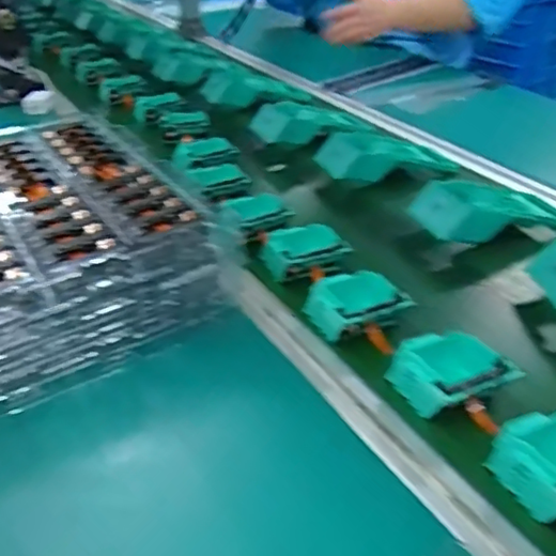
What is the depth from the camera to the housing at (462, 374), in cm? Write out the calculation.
Opposite edges: (384, 377), (524, 374)
Actual size across the line of sight ≈ 11.7 cm
Apparent size = √((524 − 384)² + (377 − 374)²) = 140 px
Focal length ≈ 640 px
Depth = focal length × actual size / apparent size = 640 × 11.7 / 140 = 53.5 cm
